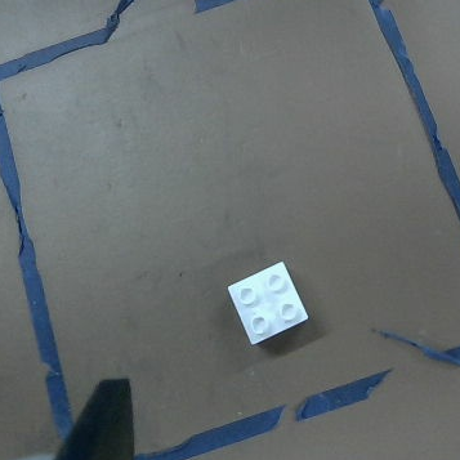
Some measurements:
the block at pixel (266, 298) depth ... 12.0 in
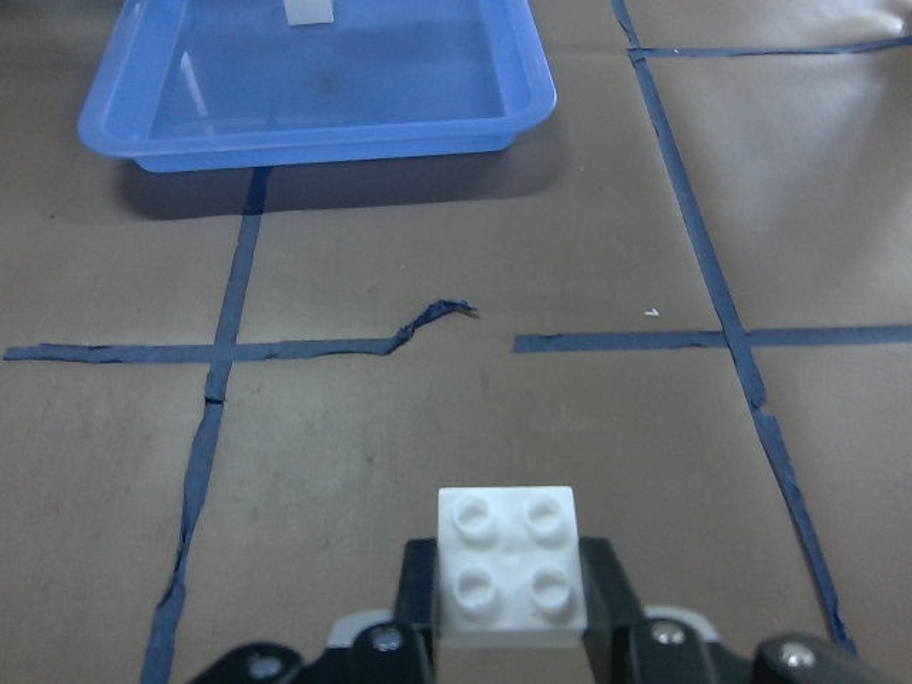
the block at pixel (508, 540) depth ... 5.9 in
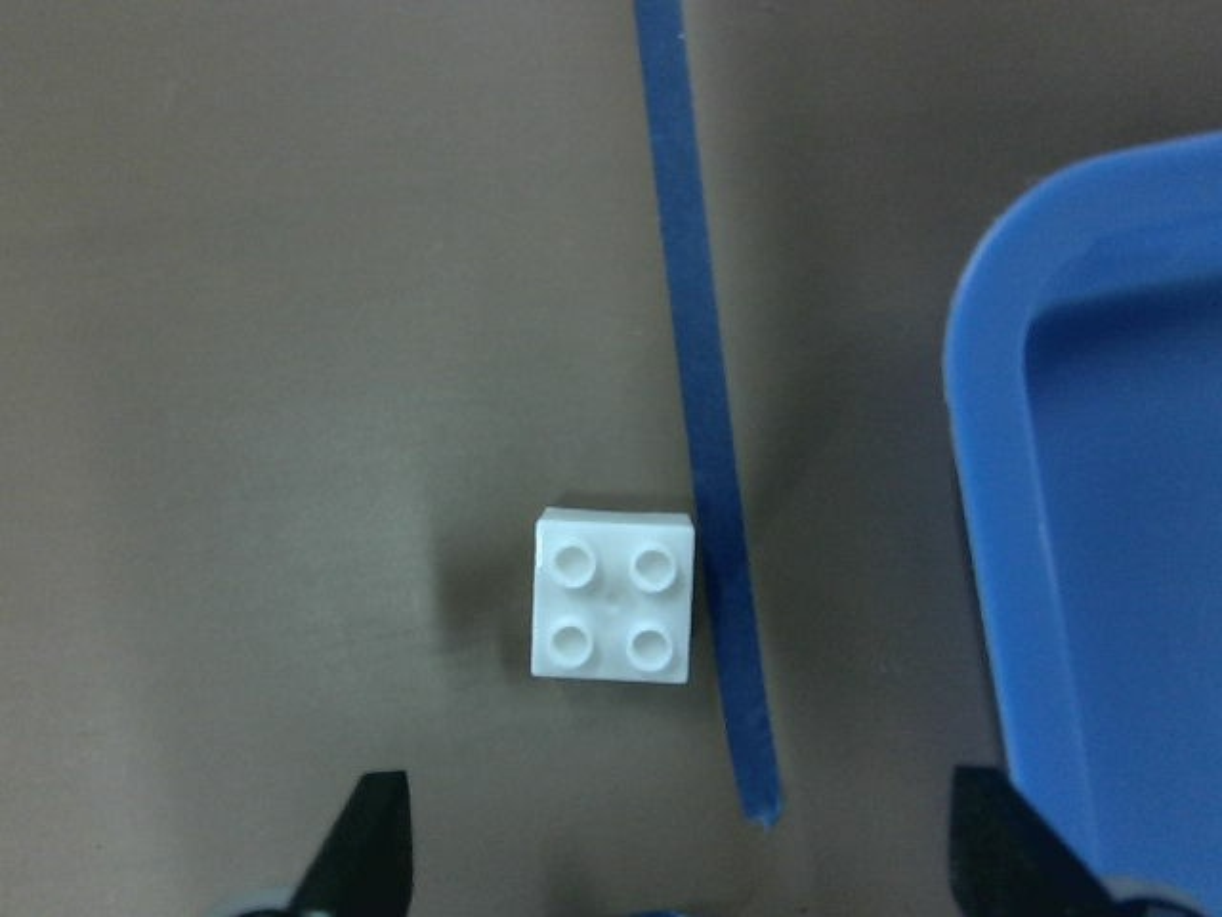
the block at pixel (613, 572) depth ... 7.1 in
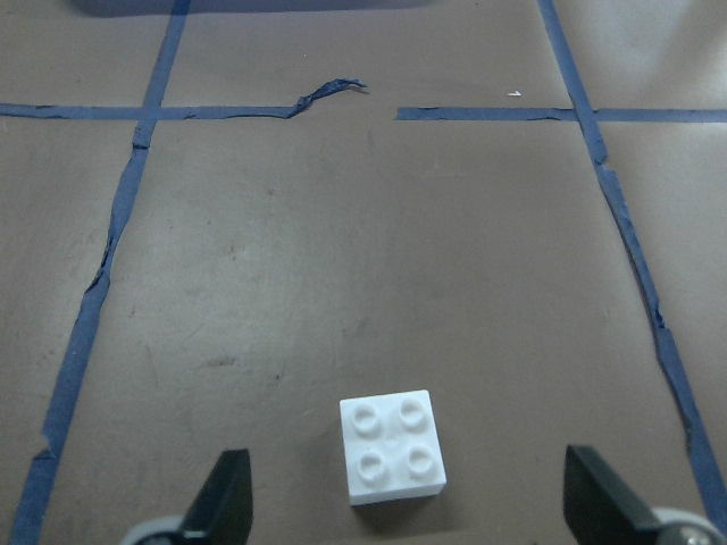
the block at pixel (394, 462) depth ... 6.7 in
